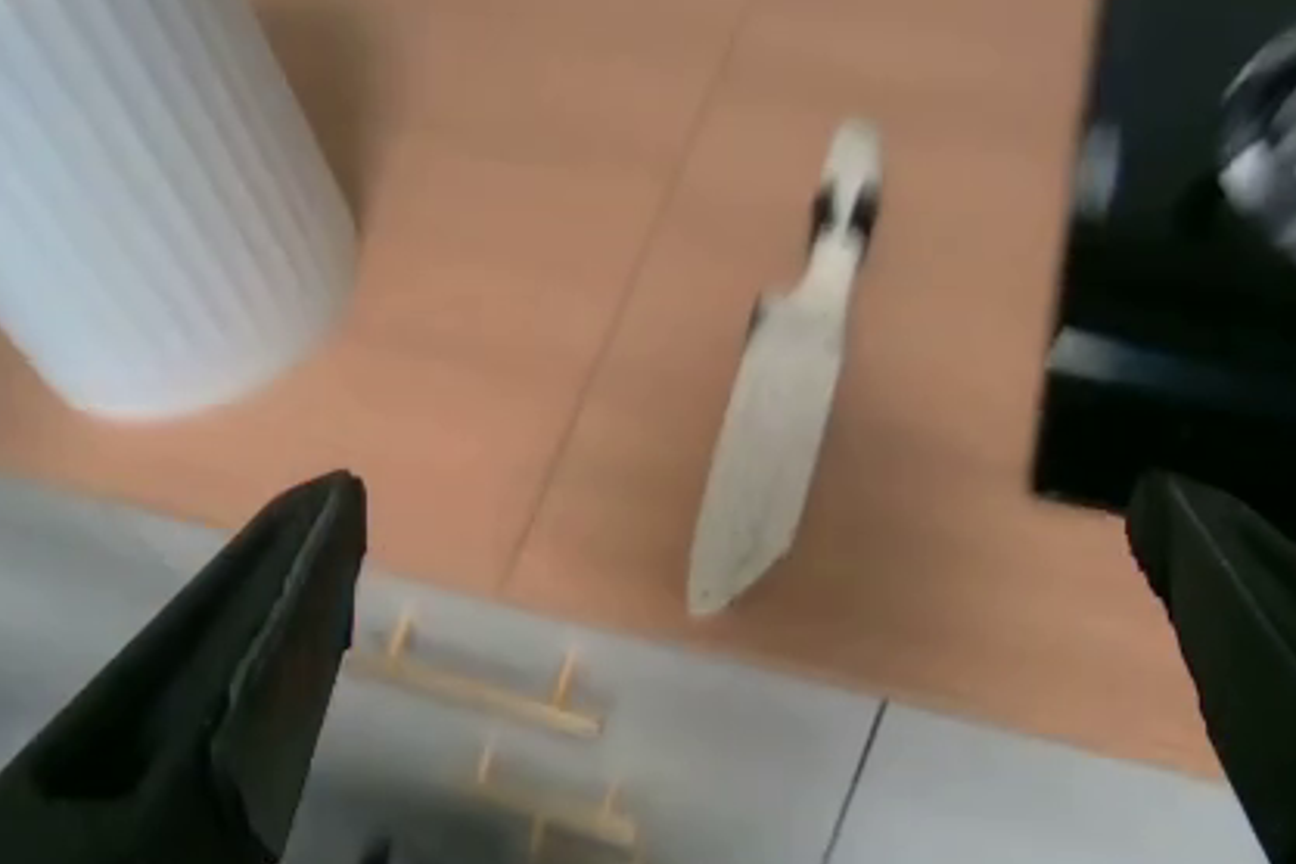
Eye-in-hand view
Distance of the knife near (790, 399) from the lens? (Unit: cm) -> 42.9 cm
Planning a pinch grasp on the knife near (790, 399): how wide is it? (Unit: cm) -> 4.4 cm
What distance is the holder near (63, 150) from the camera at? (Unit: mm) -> 326 mm
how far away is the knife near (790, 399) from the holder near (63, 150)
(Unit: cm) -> 27.5 cm
